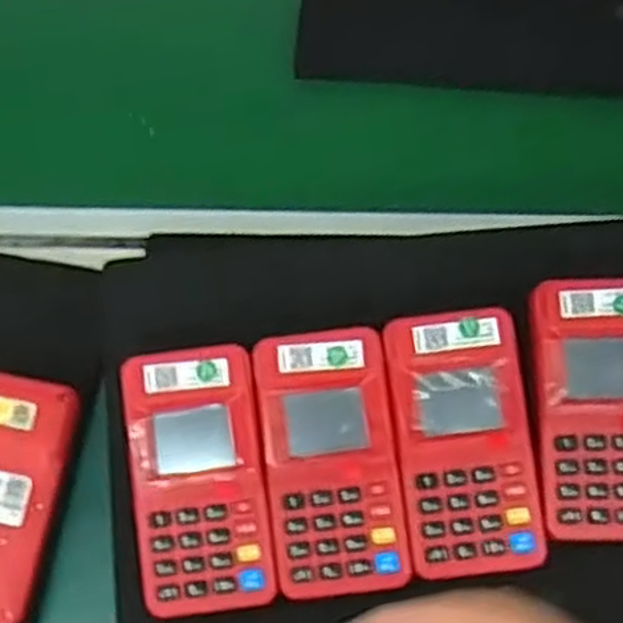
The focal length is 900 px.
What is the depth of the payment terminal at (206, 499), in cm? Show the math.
Edge pixels: (180, 351), (213, 614)
Actual size ≈ 12.5 cm
Apparent size = √((213 − 180)² + (614 − 351)²) = 265 px
Distance from the camera = focal length × actual size / apparent size = 900 × 12.5 / 265 = 42.5 cm
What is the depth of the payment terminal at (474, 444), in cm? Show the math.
Edge pixels: (446, 313), (483, 576)
Actual size ≈ 12.3 cm
Apparent size = √((483 − 446)² + (576 − 313)²) = 266 px
Distance from the camera = focal length × actual size / apparent size = 900 × 12.3 / 266 = 41.6 cm
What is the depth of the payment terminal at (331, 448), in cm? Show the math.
Edge pixels: (319, 332), (349, 596)
Actual size ≈ 12.5 cm
Apparent size = √((349 − 319)² + (596 − 332)²) = 266 px
Distance from the camera = focal length × actual size / apparent size = 900 × 12.5 / 266 = 42.3 cm
